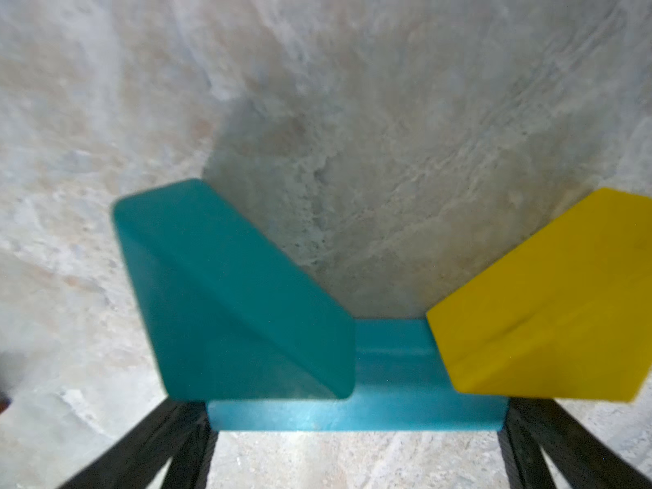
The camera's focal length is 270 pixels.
The distance from the camera to the marble table seen at (x=336, y=106) is 69 millimeters.
Judging by eye, the surface at (x=272, y=58) is 66 millimeters from the camera.
The image puts the surface at (x=334, y=253) at a depth of 81 millimeters.
The distance between the lens and the surface at (x=543, y=192) is 72 millimeters.
Looking through the camera, the surface at (x=80, y=298) is about 89 millimeters away.
In the real scene, the surface at (x=543, y=192) and the surface at (x=133, y=421) are separated by 150 millimeters, point to point.
In this image, the surface at (x=133, y=421) is behind the surface at (x=63, y=44) by roughly 36 millimeters.
